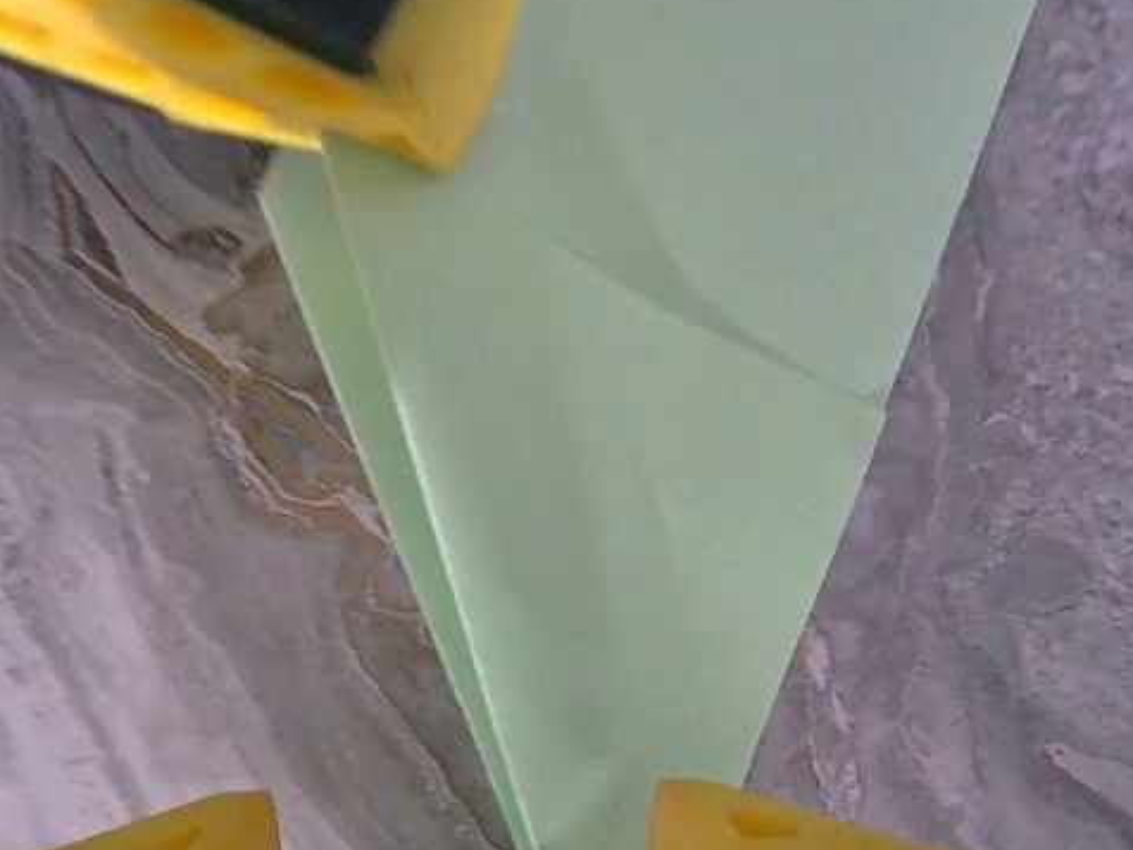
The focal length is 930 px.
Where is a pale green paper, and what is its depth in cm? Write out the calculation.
Pixel: (646, 384)
Opposite edges: (290, 278), (860, 487)
Apparent span = sqrt((860 - 290)^2 + (487 - 278)^2) = 607 px
Real span ≈ 8.8 cm
Distance from the camera = focal length * real span / apparent span = 930 * 8.8 / 607 = 13.5 cm
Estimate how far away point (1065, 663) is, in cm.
12.9
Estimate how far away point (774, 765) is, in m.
0.127
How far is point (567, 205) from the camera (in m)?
0.140
